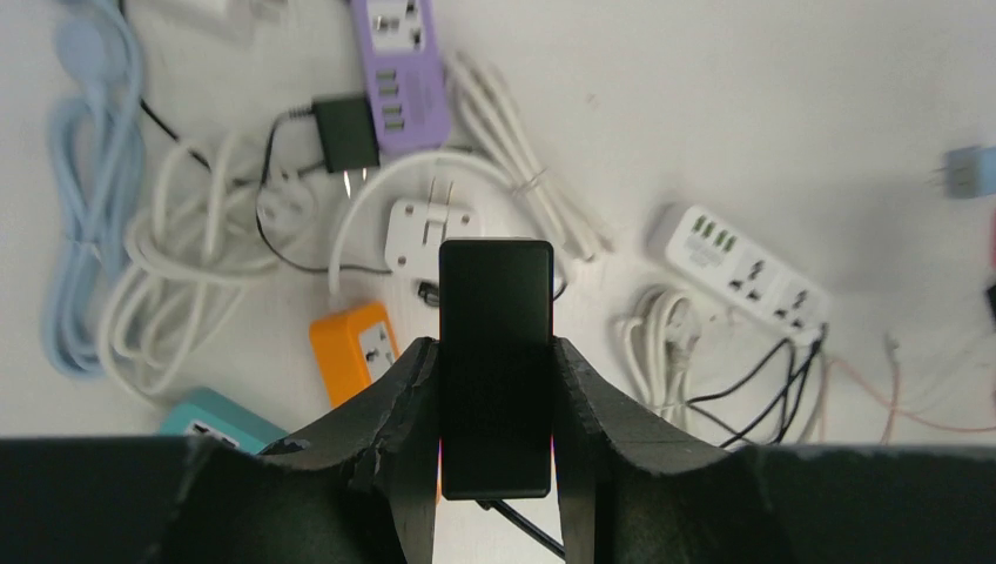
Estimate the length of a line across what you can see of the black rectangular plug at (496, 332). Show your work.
True size ~ 7.8 cm
Edges: (496, 240), (496, 501)
Size in pixels = 501 - 240 = 261 px
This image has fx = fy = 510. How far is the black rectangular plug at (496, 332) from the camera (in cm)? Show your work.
Depth = focal length * true size / size in pixels = 510 * 7.8 / 261 = 15.2 cm
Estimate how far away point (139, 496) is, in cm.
3.1
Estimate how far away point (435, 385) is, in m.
0.120
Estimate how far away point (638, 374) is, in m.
0.412
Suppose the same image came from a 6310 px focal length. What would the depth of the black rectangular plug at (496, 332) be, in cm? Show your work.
Depth = focal length * true size / size in pixels = 6310 * 7.8 / 261 = 188.6 cm
